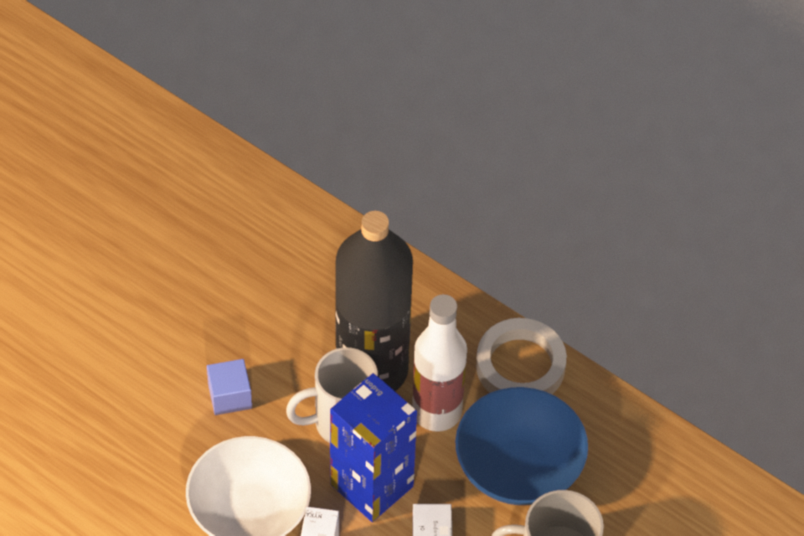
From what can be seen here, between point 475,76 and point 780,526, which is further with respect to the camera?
point 475,76

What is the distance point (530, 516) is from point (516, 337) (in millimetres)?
288

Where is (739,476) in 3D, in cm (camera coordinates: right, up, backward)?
(39.8, -24.5, -313.6)

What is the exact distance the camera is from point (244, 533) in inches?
121.10

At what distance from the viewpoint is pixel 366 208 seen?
14.536ft

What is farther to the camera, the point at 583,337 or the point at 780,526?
the point at 583,337

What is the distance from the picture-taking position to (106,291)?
326.0 cm

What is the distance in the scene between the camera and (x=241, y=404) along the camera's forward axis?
3.157 m

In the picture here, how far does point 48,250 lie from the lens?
10.796 ft

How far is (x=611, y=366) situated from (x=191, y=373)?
4.018ft

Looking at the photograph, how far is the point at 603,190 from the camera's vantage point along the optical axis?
4.460 metres

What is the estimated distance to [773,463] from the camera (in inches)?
164.54

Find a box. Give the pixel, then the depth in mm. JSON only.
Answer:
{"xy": [372, 446], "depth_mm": 2945}

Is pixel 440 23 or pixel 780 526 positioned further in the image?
pixel 440 23

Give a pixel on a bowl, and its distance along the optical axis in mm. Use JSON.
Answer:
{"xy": [521, 445], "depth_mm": 3148}

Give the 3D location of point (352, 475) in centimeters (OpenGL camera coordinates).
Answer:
(-5.7, -23.7, -304.5)

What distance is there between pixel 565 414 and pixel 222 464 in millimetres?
407

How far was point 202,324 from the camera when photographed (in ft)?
10.617

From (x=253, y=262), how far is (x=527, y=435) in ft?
1.353
